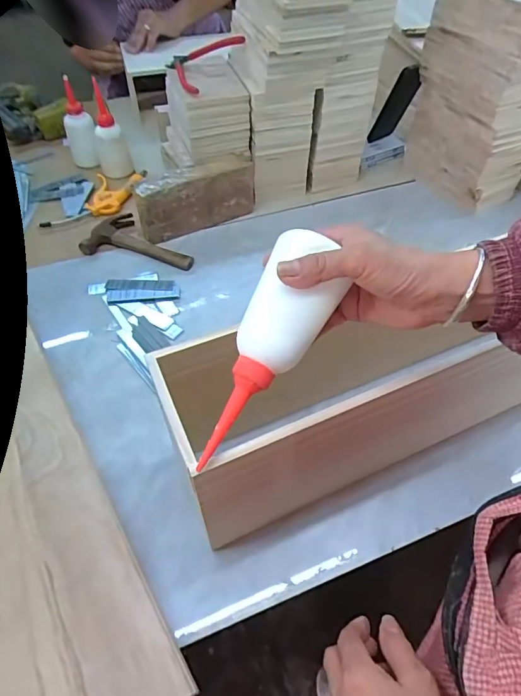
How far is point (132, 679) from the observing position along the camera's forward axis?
362mm

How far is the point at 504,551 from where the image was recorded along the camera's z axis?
0.402 meters

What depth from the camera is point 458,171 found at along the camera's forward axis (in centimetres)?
80.8

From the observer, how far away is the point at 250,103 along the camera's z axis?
2.363 feet

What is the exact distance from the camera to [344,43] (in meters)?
0.684

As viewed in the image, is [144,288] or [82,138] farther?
[82,138]

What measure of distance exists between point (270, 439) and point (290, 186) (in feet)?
2.114

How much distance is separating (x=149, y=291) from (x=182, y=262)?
7.8 centimetres

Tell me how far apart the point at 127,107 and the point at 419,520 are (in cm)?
114.1

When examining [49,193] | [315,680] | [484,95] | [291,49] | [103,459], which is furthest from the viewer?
[315,680]

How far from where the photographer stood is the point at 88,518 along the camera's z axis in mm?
440

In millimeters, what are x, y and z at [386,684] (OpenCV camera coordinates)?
(83, 220, 290)

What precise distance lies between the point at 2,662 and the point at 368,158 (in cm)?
96.5

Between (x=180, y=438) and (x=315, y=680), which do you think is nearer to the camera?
(x=180, y=438)

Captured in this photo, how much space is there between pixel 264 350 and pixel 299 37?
553mm

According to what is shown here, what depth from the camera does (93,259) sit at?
749 millimetres

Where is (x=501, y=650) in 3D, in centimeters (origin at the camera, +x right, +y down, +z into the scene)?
(15.0, 18.8, 27.6)

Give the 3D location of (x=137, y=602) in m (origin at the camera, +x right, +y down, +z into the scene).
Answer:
(-0.111, 0.228, 0.397)

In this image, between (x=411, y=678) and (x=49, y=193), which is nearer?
(x=411, y=678)

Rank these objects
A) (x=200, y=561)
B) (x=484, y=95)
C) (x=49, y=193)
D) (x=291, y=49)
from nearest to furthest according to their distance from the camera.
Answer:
(x=200, y=561) → (x=291, y=49) → (x=484, y=95) → (x=49, y=193)

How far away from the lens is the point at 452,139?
2.638ft

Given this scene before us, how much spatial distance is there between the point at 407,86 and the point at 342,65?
8.33 inches

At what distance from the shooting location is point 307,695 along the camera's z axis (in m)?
0.945
